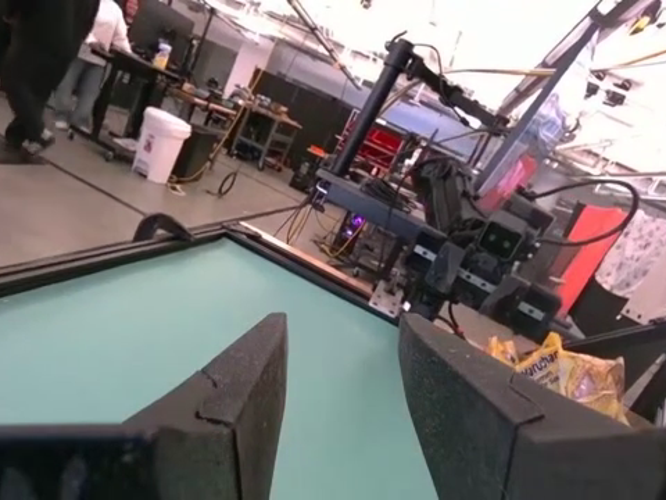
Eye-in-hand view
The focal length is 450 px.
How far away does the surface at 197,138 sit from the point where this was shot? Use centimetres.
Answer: The camera is 424.3 centimetres from the surface at 197,138.
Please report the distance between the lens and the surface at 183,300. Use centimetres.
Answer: Roughly 51.3 centimetres.
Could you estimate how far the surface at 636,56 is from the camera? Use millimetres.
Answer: 3422 millimetres.
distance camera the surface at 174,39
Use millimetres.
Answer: It's about 4504 millimetres away.
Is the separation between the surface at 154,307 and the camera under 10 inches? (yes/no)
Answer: No
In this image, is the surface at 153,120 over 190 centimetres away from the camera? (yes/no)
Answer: Yes
